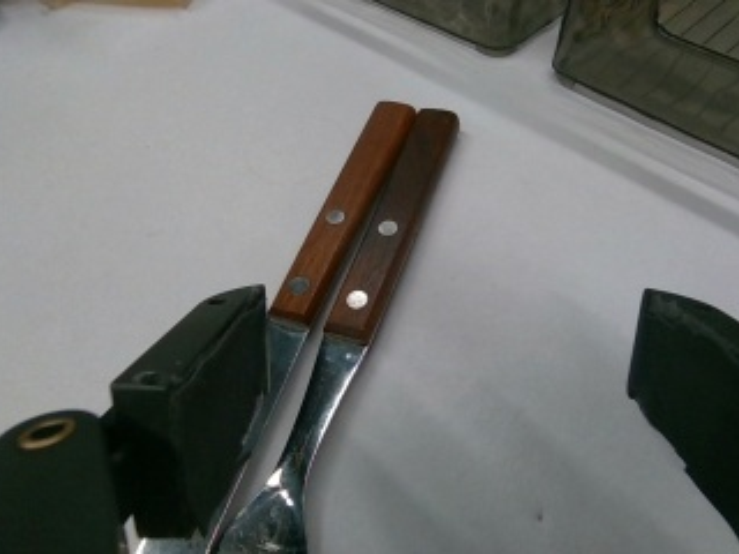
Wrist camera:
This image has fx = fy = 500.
Which of the spot at x=146, y=292 and the spot at x=430, y=375 is the camera farther from? spot at x=146, y=292
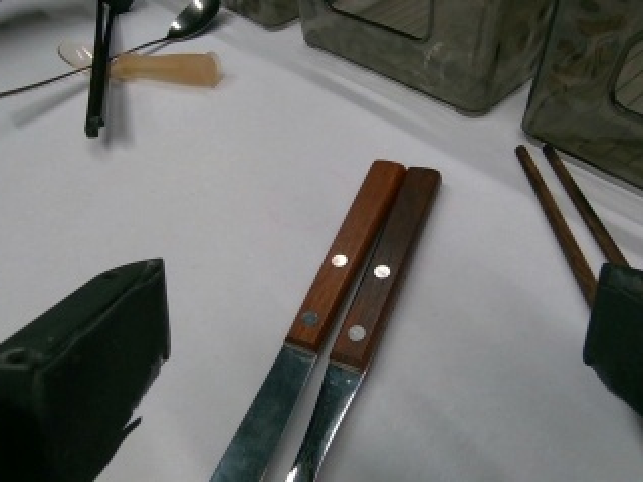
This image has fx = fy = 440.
Which of the spot at x=274, y=201 and the spot at x=441, y=296 is the camera farther from? spot at x=274, y=201
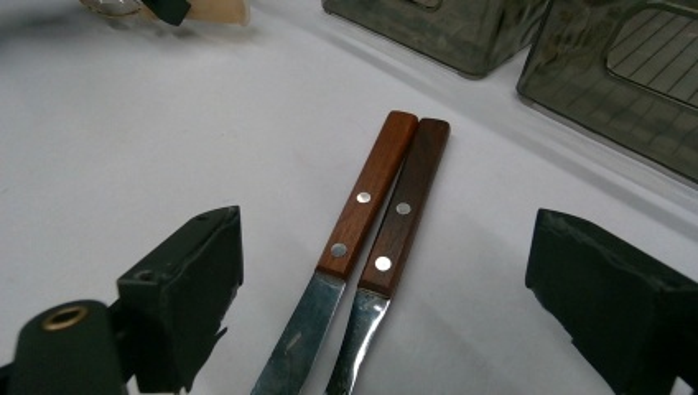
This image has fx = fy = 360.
Which of the spot at x=175, y=167 and the spot at x=260, y=226 is the camera farther from? spot at x=175, y=167
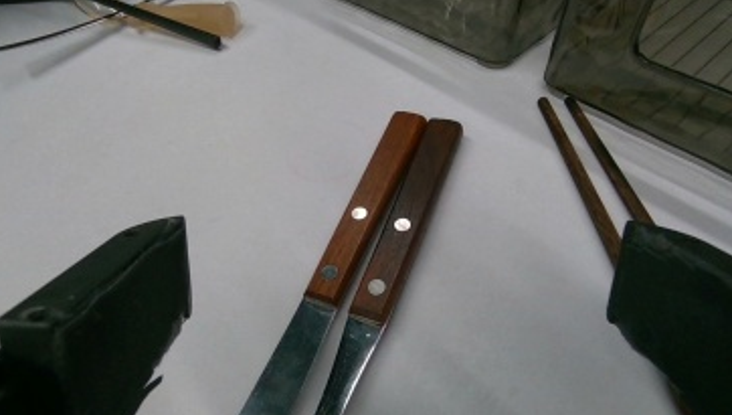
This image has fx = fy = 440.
Which of the spot at x=453, y=167 and the spot at x=120, y=23 is the camera farther from? spot at x=120, y=23
